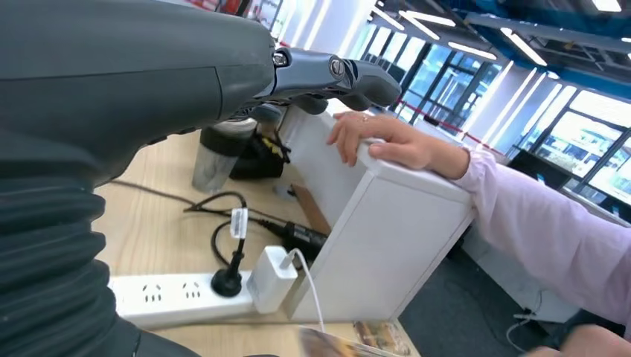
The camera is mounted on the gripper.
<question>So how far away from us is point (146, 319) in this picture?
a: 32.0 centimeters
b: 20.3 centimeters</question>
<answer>a: 32.0 centimeters</answer>
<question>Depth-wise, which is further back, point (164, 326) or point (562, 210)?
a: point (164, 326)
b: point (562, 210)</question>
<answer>b: point (562, 210)</answer>
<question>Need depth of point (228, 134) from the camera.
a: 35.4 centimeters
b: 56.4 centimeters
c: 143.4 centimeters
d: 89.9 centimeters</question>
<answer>b: 56.4 centimeters</answer>
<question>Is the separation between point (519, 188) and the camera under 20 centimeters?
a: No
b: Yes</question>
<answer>a: No</answer>
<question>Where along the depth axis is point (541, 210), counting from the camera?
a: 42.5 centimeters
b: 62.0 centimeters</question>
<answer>a: 42.5 centimeters</answer>
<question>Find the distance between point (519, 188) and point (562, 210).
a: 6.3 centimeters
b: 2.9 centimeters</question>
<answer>a: 6.3 centimeters</answer>
